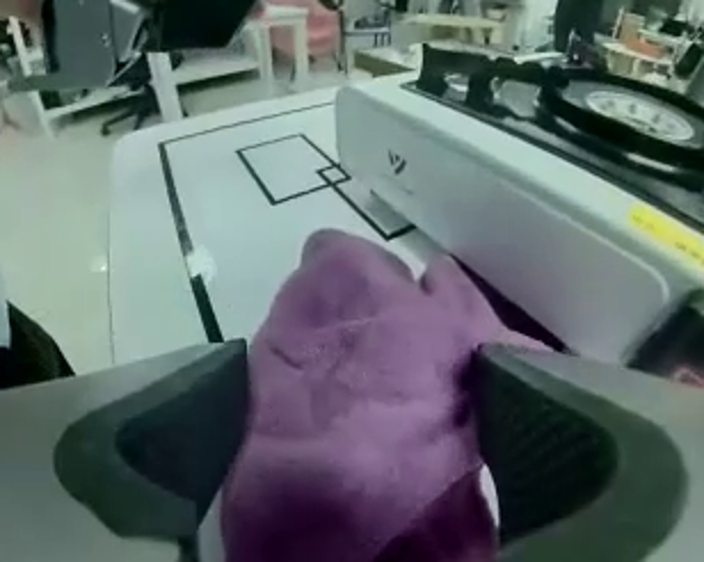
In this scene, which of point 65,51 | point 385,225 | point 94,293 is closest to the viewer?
point 65,51

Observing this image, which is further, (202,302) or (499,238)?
(202,302)

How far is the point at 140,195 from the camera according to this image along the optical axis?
0.258m

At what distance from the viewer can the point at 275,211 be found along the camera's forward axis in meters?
0.247

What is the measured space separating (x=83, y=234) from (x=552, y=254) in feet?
5.992

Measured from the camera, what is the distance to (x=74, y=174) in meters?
1.685

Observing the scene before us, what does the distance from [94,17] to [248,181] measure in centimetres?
17.1

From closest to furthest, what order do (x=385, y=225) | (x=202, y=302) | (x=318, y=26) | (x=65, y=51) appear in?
1. (x=65, y=51)
2. (x=202, y=302)
3. (x=385, y=225)
4. (x=318, y=26)

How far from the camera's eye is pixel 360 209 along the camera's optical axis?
0.247m

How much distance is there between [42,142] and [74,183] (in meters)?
0.932

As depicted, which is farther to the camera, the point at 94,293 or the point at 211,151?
the point at 94,293

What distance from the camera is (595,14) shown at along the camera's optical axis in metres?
2.205

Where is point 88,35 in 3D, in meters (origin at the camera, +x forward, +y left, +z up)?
(0.112, 0.130, 0.108)

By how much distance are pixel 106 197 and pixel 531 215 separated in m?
1.996

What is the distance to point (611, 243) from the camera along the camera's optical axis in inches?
4.22

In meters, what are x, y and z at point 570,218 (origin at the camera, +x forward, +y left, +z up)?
(0.117, -0.082, 0.020)

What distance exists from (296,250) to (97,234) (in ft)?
5.319

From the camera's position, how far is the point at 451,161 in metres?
0.152

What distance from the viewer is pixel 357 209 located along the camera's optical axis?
0.810 ft

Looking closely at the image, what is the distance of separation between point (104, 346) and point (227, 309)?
1169 millimetres

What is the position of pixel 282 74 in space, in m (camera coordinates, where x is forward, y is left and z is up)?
(2.958, 0.711, 2.014)

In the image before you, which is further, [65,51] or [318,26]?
[318,26]

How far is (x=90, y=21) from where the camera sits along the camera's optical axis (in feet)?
0.351
